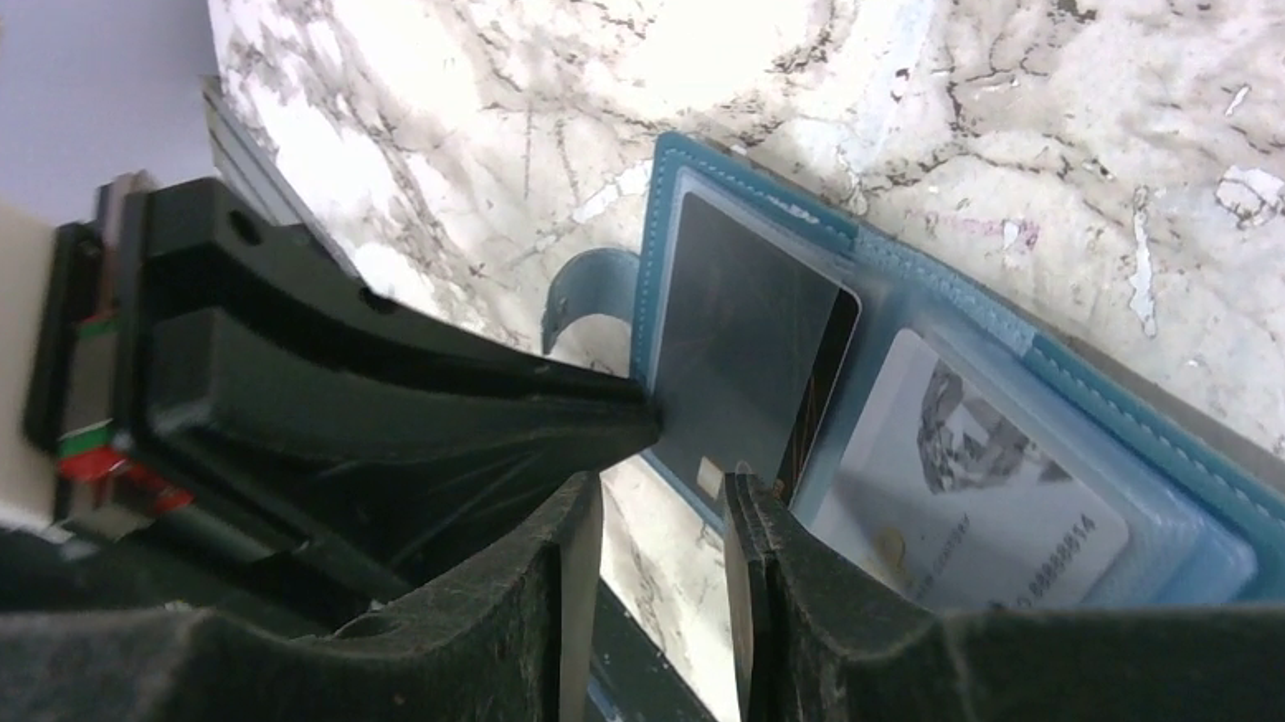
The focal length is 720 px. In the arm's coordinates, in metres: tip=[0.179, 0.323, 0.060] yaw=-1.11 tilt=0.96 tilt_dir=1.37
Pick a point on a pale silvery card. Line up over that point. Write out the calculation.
Pale silvery card: at (957, 511)
Spot straight below the gripper: (778, 439)
Error right in the image ≈ 0.050 m
Error up in the image ≈ 0.003 m
Image right, in the arm's axes = (cos(yaw), sin(yaw)) = (cos(-1.11), sin(-1.11)) = (0.445, -0.896)
Image up, in the arm's axes = (-sin(yaw), cos(yaw)) = (0.896, 0.445)
Move = error right * image right + error up * image up = 0.050 * (0.445, -0.896) + 0.003 * (0.896, 0.445) = (0.025, -0.043) m
New position = tip + move = (0.179, 0.323) + (0.025, -0.043) = (0.204, 0.280) m
Distance to move = sqrt(0.025^2 + (-0.043)^2) = 0.050 m
Already lined up (within 0.02 m)? 0.050 >= 0.02, so no
